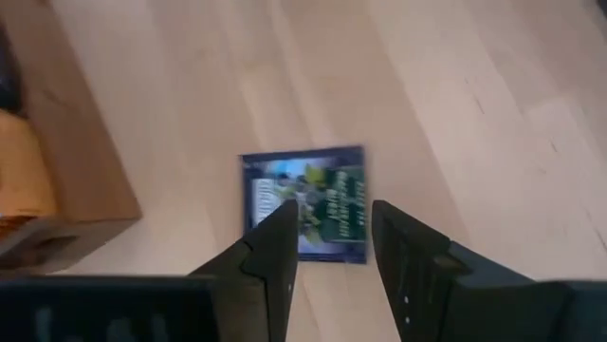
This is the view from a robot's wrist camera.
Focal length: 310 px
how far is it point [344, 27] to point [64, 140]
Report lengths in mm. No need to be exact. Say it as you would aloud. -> One hundred ninety millimetres
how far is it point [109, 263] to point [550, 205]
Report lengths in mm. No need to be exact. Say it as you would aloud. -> Two hundred seventy-six millimetres
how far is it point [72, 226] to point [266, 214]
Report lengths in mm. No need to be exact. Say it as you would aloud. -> One hundred eight millimetres
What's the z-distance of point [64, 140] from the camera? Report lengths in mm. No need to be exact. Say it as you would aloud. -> One hundred ninety-one millimetres
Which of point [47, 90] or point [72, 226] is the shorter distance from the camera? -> Point [72, 226]
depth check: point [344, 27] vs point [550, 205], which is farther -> Point [344, 27]
